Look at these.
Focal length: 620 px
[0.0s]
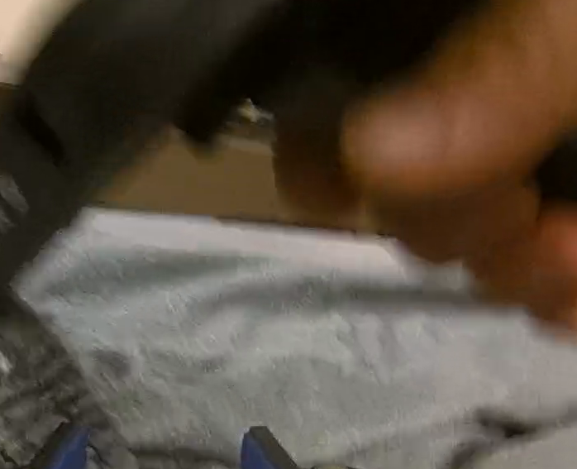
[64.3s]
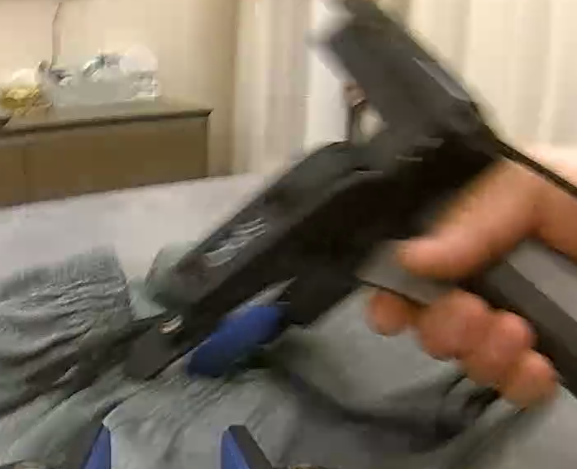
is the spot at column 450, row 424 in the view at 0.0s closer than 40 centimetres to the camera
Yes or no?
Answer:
Yes
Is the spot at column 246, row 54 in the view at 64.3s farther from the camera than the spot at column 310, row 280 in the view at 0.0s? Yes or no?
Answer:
Yes
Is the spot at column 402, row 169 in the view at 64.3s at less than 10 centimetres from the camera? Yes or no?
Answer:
No
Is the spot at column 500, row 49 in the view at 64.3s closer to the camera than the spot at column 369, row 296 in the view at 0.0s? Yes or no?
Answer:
No
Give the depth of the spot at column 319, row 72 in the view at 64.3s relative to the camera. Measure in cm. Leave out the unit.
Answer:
192.3
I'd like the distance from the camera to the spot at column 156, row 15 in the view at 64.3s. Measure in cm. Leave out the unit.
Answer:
193.1
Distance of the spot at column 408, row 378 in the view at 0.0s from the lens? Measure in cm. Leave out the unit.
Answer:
35.6
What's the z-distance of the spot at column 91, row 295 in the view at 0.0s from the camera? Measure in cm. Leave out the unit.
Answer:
33.1
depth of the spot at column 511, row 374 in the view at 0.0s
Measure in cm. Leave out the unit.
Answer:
41.4
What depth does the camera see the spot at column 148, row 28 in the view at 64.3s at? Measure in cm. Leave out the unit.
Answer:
192.2
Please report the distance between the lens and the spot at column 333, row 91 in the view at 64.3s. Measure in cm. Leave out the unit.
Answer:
197.4
